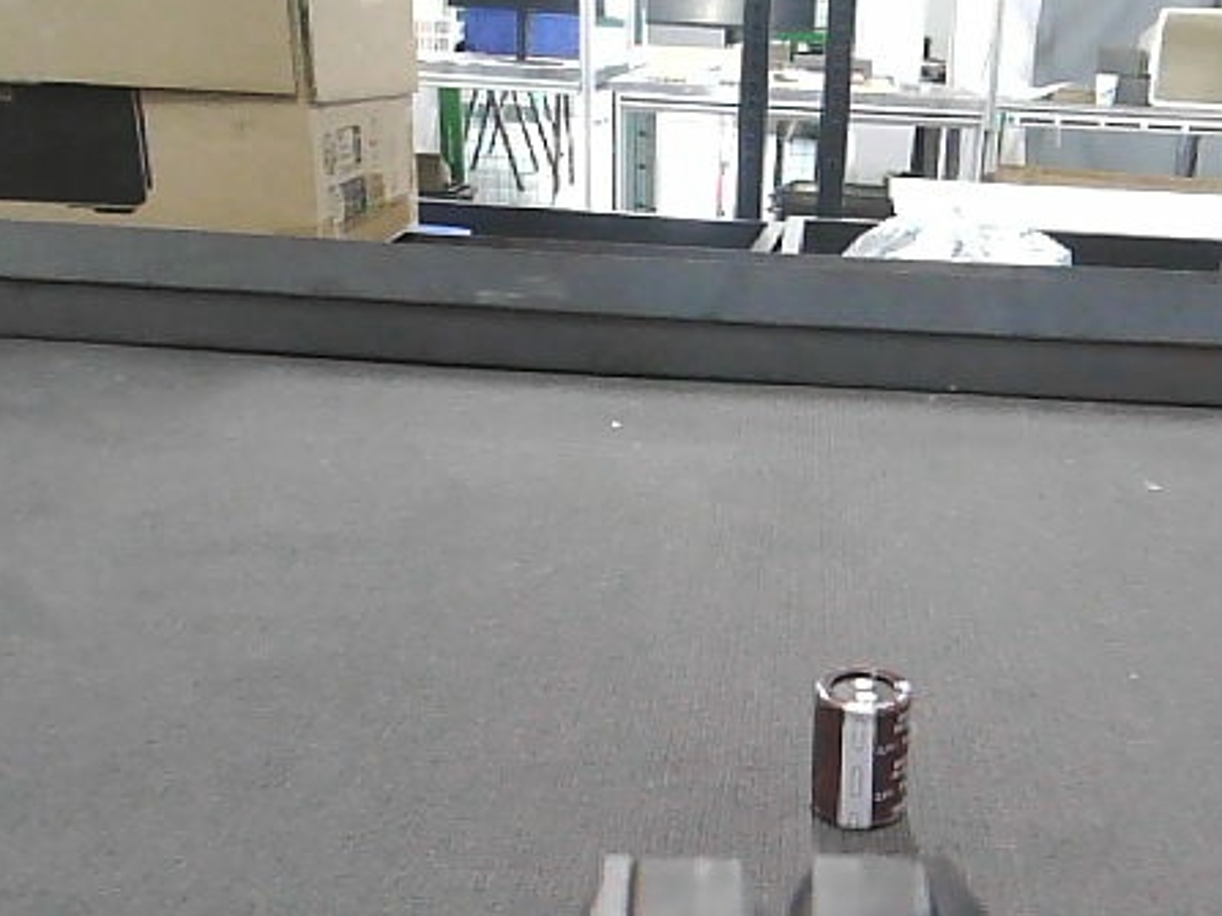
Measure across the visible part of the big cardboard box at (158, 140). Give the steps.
Real size ≈ 8.3 cm
Opposite edges: (155, 225), (160, 94)
Size in pixels = √((160 - 155)² + (225 - 94)²) = 131 px
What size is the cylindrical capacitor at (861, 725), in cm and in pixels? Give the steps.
Real size ≈ 4.8 cm
Opposite edges: (858, 827), (864, 669)
Size in pixels = √((864 - 858)² + (827 - 669)²) = 158 px
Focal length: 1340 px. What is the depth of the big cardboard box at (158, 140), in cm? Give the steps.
Distance = focal length × real size / size in pixels = 1340 × 8.3 / 131 = 84.9 cm
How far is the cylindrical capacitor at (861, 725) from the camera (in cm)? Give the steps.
Distance = focal length × real size / size in pixels = 1340 × 4.8 / 158 = 40.7 cm
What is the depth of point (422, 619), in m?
0.536
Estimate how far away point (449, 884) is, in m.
0.378
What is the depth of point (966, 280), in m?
0.875
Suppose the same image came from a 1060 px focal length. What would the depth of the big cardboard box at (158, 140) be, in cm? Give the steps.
Distance = focal length × real size / size in pixels = 1060 × 8.3 / 131 = 67.2 cm
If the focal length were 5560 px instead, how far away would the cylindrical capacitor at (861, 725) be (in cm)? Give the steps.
Distance = focal length × real size / size in pixels = 5560 × 4.8 / 158 = 168.9 cm
